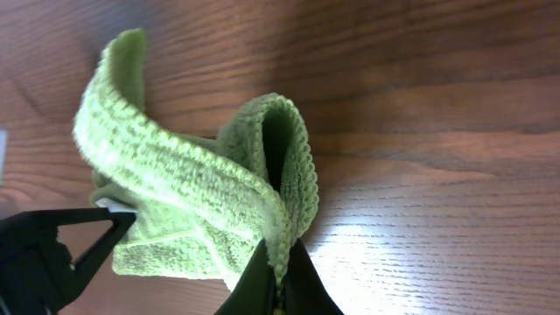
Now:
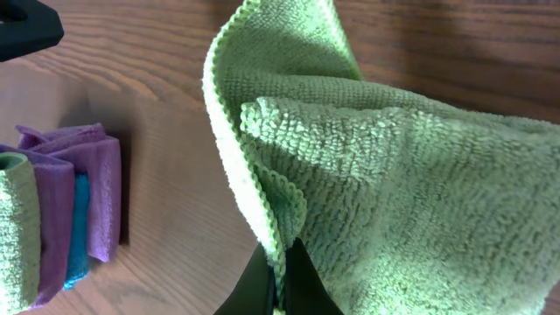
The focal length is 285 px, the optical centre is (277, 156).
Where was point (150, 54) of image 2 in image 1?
[12, 167]
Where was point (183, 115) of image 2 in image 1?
[49, 205]
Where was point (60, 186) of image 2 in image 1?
out of view
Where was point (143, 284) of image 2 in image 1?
out of view
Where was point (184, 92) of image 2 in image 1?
[43, 188]
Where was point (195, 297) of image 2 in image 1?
out of view
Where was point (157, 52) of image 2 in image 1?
[16, 163]
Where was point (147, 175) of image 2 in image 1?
hidden
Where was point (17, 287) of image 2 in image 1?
out of view
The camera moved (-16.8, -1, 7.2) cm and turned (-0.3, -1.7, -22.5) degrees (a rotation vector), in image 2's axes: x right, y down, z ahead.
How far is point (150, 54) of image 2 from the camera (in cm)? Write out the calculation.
In image 1: (12, 167)
Lens distortion: small
Without the rotation = (12, 167) rotated by (0.3, 1.7, 22.5) degrees = (43, 67)
Parallax in x = 43 − 150 = -107 px
Pixels from centre = 43 − 277 = -234 px
Depth = (focal length × move right − pixels from centre × move ahead) / parallax = (285 × (-16.8) − (-234) × 7.2) / (-107) = (-4788 − (-1684.8)) / (-107) = -3103.2 / (-107) = 29.0 cm
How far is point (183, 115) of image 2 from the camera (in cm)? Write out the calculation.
In image 1: (49, 205)
Lens distortion: small
Without the rotation = (49, 205) rotated by (0.3, 1.7, 22.5) degrees = (61, 115)
Parallax in x = 61 − 183 = -122 px
Pixels from centre = 61 − 277 = -216 px
Depth = (focal length × move right − pixels from centre × move ahead) / parallax = (285 × (-16.8) − (-216) × 7.2) / (-122) = (-4788 − (-1555.2)) / (-122) = -3232.8 / (-122) = 26.5 cm
